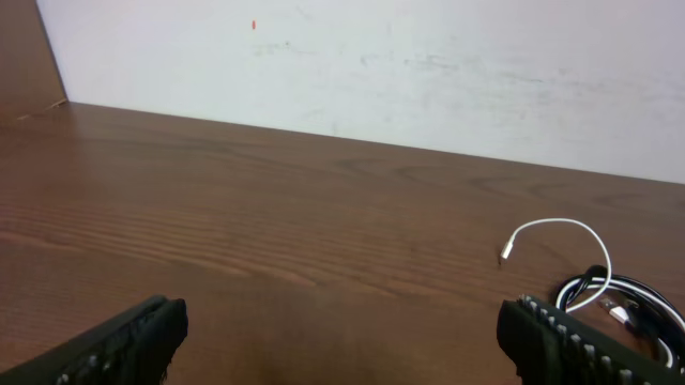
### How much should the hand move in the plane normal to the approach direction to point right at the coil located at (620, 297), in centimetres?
right by 26.5 centimetres; down by 16.4 centimetres

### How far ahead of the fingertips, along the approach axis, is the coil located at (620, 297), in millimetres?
183 millimetres

